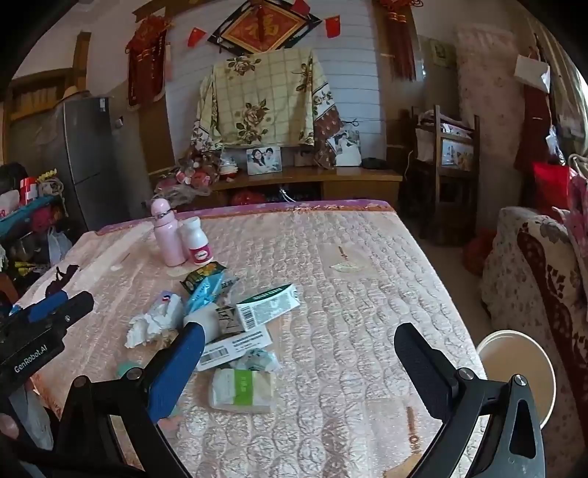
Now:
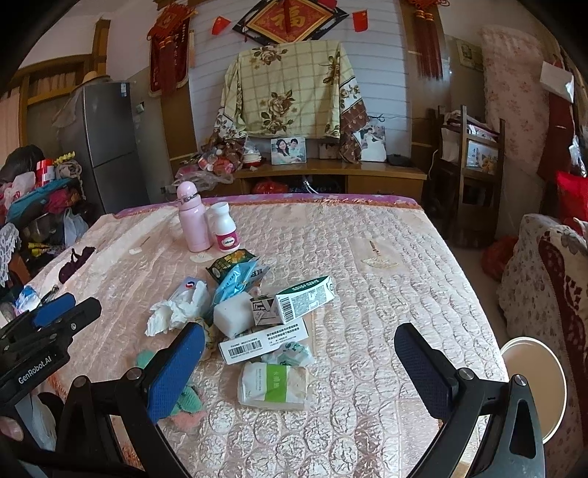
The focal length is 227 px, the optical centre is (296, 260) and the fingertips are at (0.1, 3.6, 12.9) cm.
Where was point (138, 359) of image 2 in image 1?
[120, 371]
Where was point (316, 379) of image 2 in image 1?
[282, 383]
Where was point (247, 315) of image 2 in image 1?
[214, 325]
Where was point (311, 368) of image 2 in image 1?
[277, 373]
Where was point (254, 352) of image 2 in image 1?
[222, 359]
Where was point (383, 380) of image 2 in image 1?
[349, 382]
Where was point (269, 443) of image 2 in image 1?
[241, 444]
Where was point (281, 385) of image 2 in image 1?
[247, 389]
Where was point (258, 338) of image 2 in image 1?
[224, 346]
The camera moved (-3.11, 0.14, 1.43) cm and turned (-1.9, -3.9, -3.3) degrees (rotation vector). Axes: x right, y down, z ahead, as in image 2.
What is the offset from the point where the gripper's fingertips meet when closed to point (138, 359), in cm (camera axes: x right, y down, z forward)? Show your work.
Match in image 1: (120, 371)
Lens distortion: too large to triangulate
Depth ≈ 20.8 cm
Right of the camera ≈ -19.2 cm
Down from the camera ≈ 12.1 cm
Offset = (right, down, depth) - fingertips = (-19.2, 12.1, 20.8) - (0.1, 3.6, 12.9) = (-19.3, 8.5, 7.9) cm
Between the fingers? no
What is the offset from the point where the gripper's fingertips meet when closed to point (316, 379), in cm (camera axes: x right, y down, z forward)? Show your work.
Match in image 1: (282, 383)
Lens distortion: too large to triangulate
Depth ≈ 24.2 cm
Right of the camera ≈ 2.4 cm
Down from the camera ≈ 14.0 cm
Offset = (right, down, depth) - fingertips = (2.4, 14.0, 24.2) - (0.1, 3.6, 12.9) = (2.3, 10.4, 11.3) cm
Between the fingers? no
